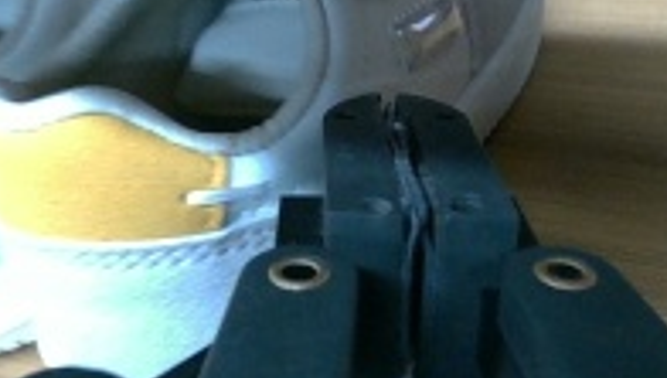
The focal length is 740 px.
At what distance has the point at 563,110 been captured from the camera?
0.166 m

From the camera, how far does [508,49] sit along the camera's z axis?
0.158 meters

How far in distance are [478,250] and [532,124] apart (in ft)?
0.320

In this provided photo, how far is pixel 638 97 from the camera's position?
0.164 meters

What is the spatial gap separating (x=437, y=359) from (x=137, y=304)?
1.48 inches

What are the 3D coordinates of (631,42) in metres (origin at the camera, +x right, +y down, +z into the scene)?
(0.071, -0.035, 0.175)

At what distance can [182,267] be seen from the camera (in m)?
0.092

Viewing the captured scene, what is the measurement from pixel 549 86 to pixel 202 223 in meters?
0.108

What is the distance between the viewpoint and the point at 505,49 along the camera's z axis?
15.7cm

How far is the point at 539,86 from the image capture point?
17.2 cm

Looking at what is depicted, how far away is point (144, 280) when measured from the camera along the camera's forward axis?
9.1 cm

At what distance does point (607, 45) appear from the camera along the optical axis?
176mm

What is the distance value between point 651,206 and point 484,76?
0.134 ft

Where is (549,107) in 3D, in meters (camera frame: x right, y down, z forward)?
(0.049, -0.019, 0.167)

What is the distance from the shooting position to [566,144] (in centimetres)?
16.0

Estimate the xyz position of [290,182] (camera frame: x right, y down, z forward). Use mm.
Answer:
(-5, -1, 95)
